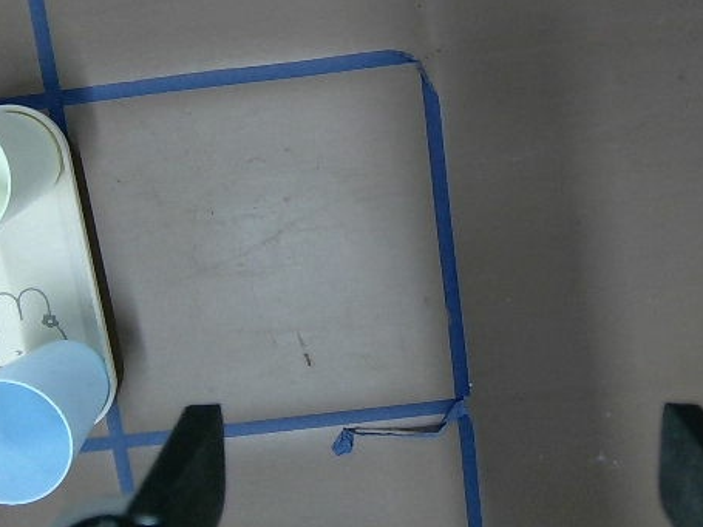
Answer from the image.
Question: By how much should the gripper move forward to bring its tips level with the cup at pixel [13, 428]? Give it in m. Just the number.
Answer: 0.280

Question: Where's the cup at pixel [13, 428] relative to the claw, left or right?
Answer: left

